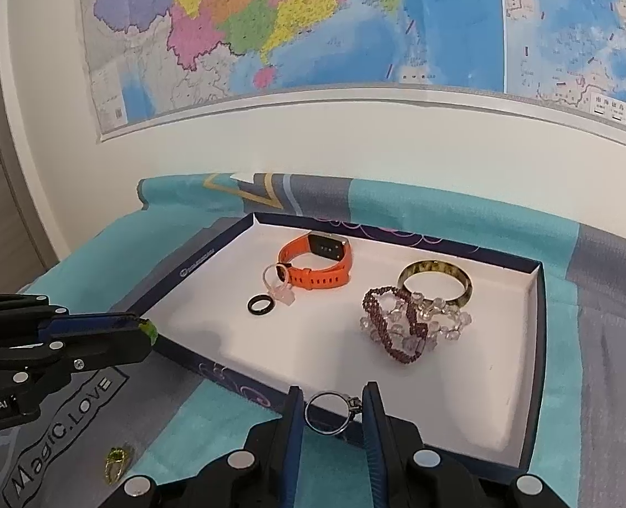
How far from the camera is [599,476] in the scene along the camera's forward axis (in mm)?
108

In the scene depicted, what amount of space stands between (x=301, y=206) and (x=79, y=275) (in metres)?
0.32

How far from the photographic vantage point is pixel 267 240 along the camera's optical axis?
1.209 ft

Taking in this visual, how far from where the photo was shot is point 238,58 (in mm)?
391

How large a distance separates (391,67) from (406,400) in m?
0.31

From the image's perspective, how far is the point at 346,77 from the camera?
13.41 inches

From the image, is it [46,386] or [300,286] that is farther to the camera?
[300,286]

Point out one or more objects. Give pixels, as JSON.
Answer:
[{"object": "thin silver ring", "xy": [328, 412]}]

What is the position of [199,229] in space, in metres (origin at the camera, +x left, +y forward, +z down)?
(0.150, 0.433, -0.036)

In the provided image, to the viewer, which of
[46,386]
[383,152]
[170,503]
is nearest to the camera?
[170,503]

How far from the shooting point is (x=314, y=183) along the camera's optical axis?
40.9 centimetres

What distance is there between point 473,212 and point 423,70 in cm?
15.5

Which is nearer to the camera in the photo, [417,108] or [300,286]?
[300,286]

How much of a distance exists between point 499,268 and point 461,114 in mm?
159

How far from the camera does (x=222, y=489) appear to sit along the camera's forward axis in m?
0.06

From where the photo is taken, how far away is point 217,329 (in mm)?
262

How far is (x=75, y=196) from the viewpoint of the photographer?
883mm

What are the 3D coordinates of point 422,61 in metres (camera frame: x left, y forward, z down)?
(-0.104, 0.291, -0.199)
